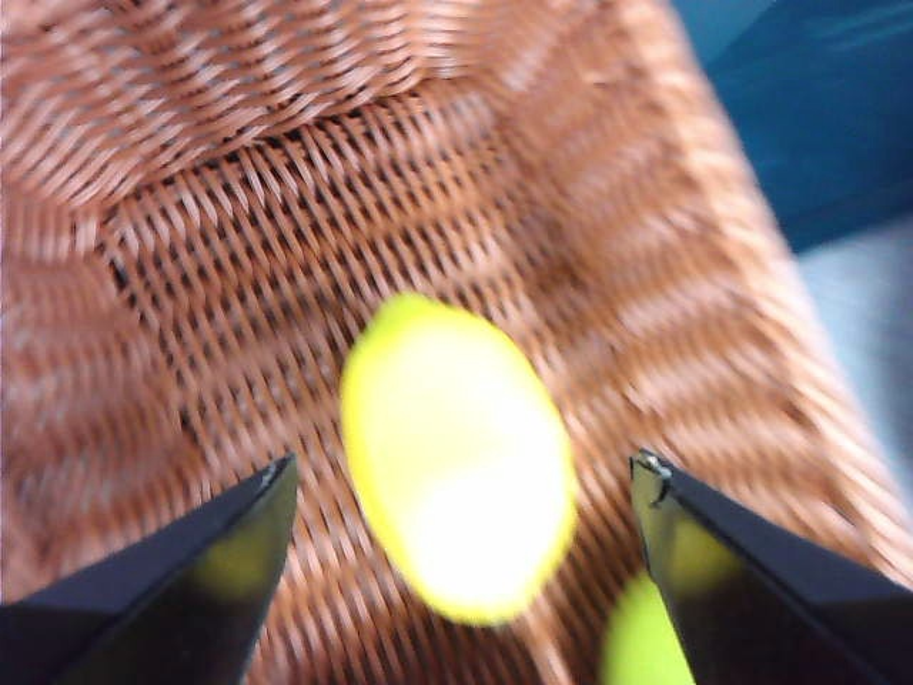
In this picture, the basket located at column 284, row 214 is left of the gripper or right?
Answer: left
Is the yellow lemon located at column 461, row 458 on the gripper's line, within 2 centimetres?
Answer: yes
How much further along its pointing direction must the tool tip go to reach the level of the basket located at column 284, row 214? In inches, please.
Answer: about 4.2 inches
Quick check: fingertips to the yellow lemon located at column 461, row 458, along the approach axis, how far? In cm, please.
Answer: about 3.1 centimetres
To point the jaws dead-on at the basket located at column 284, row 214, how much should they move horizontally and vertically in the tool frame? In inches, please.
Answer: left by 2.4 inches, up by 1.4 inches
